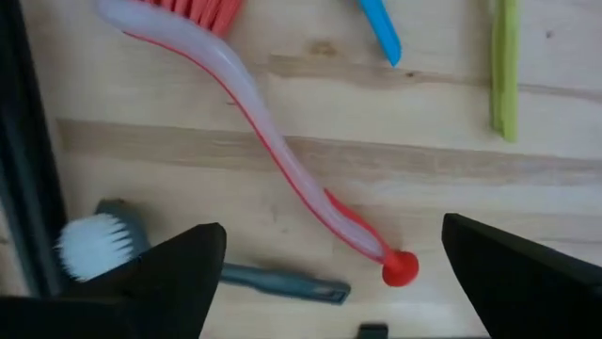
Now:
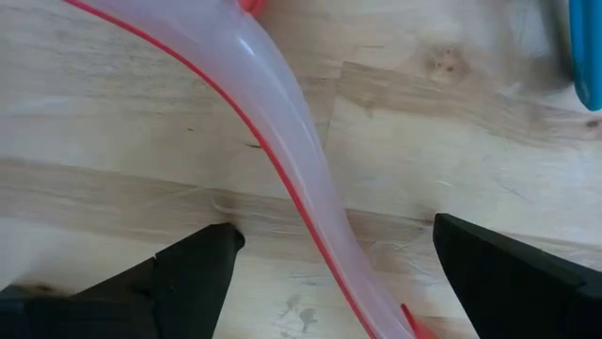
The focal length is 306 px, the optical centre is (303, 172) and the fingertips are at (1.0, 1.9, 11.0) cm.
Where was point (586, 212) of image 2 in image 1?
[417, 123]
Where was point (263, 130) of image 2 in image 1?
[237, 97]
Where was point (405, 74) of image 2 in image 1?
[302, 58]
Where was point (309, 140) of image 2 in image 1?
[259, 101]
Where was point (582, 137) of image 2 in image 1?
[408, 82]
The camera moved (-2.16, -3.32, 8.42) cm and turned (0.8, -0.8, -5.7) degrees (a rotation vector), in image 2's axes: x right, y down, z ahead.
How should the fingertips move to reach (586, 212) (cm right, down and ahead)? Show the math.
Match in image 1: (417, 123)
Lens distortion: small
Corrected for the turn = (417, 123) rotated by (-0.8, 0.8, 5.7) degrees = (426, 139)
Parallax in x = 426 - 586 = -160 px
Pixels from centre = 426 - 303 = 123 px
Depth = (focal length * move right - pixels from centre * move ahead) / parallax = (306 * (-2.16) - 123 * 8.42) / (-160) = (-660.96 - 1035.66) / (-160) = -1696.62 / (-160) = 10.6 cm
Right of the camera ≈ 10.0 cm
Down from the camera ≈ 1.4 cm
From the fingertips = (right, down, depth) - fingertips = (10.0, 1.4, 10.6) - (1.0, 1.9, 11.0) = (9.0, -0.5, -0.4) cm
Between the fingers? no
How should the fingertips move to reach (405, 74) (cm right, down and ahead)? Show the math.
Match in image 1: (302, 58)
Lens distortion: small
Corrected for the turn = (302, 58) rotated by (-0.8, 0.8, 5.7) degrees = (317, 63)
Parallax in x = 317 - 405 = -88 px
Pixels from centre = 317 - 303 = 14 px
Depth = (focal length * move right - pixels from centre * move ahead) / parallax = (306 * (-2.16) - 14 * 8.42) / (-88) = (-660.96 - 117.88) / (-88) = -778.84 / (-88) = 8.9 cm
Right of the camera = (x - centre x) * depth / focal length = (405 - 303) * 8.9 / 306 = 3.0 cm
Down from the camera = (y - centre y) * depth / focal length = (74 - 172) * 8.9 / 306 = -2.9 cm
From the fingertips = (right, down, depth) - fingertips = (3.0, -2.9, 8.9) - (1.0, 1.9, 11.0) = (2.0, -4.8, -2.1) cm
Between the fingers? no
